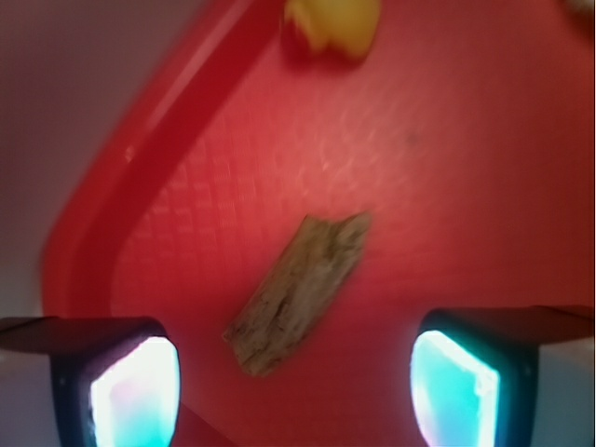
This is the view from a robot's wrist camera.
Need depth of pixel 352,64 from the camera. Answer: about 103 millimeters
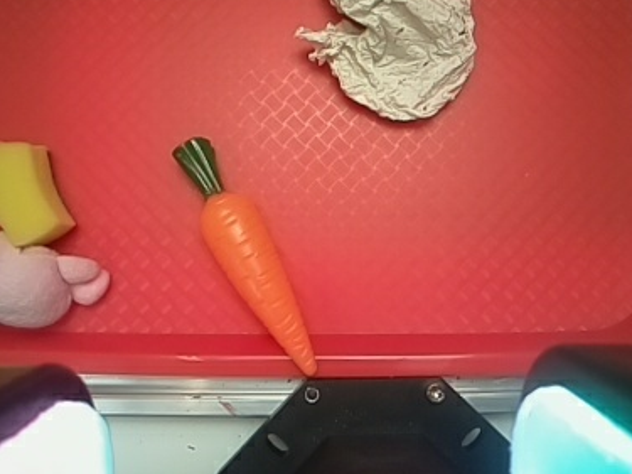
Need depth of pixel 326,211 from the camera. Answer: about 293 millimeters
